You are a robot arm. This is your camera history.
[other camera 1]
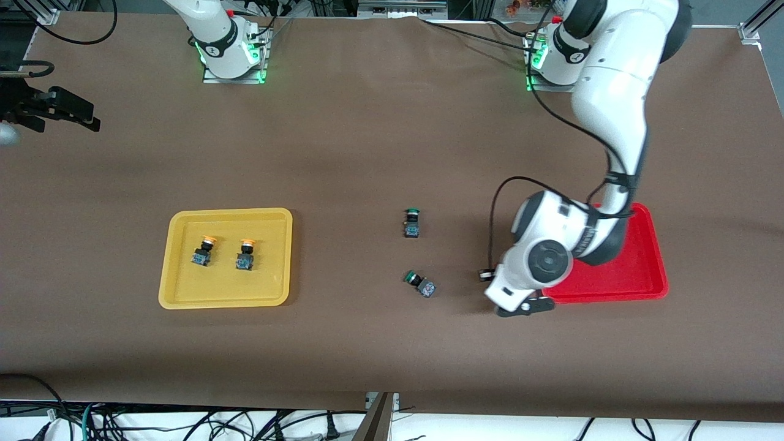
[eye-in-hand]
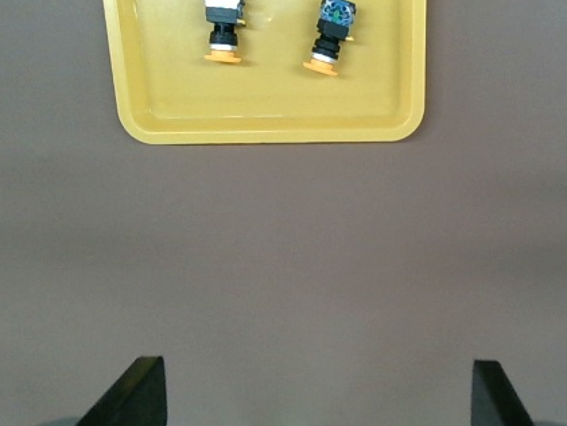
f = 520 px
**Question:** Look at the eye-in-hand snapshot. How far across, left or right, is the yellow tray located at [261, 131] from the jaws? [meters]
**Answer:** Left by 0.092m.

